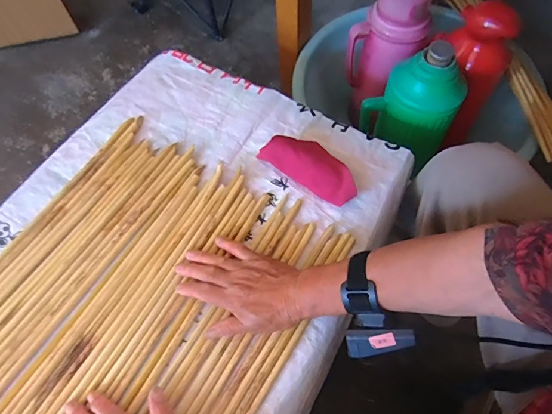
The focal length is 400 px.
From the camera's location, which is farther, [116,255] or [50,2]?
[50,2]

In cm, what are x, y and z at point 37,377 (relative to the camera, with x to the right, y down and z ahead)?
(-25.4, 18.2, 44.3)

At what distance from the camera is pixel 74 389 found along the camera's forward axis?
0.43 m

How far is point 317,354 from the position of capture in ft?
1.47

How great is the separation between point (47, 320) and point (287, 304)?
0.909 feet

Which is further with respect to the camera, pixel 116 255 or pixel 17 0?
pixel 17 0

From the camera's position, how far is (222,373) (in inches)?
17.25

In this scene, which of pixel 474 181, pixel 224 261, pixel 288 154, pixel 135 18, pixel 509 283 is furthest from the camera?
pixel 135 18

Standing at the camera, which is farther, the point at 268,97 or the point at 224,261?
the point at 268,97

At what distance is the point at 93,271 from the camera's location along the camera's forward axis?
49.7 centimetres

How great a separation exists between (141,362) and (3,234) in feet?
0.83

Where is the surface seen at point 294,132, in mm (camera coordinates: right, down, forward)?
(27, -109, 577)

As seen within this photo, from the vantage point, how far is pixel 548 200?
0.37 metres

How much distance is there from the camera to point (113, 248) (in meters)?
0.51

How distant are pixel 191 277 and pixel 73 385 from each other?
6.30 inches

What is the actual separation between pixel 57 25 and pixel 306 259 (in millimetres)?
976

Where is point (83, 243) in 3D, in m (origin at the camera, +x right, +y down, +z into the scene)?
(-0.239, 0.045, 0.511)

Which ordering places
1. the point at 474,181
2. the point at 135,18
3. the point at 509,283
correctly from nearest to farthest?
the point at 509,283
the point at 474,181
the point at 135,18

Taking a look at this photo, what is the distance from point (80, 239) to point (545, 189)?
53.0 cm

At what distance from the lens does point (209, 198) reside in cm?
52.9

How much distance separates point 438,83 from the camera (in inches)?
22.90

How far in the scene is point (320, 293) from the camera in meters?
0.41

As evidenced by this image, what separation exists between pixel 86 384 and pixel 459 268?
391mm
